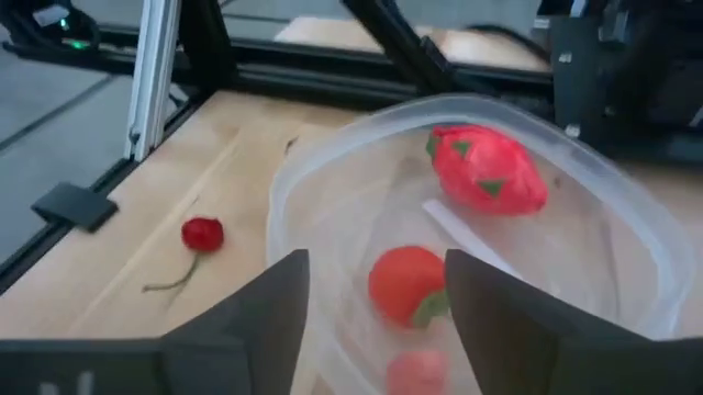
Query: Are both of these false from the camera's view: 'the strawberry at x=486, y=169 is left of the gripper' and 'the gripper is right of the strawberry at x=486, y=169'?
A: yes
B: no
Result: A
Query: If a marble started at the strawberry at x=486, y=169 and rolled straight toward the right edge of the photo, would it cross the photo's centre line?
A: no
B: yes
Result: A
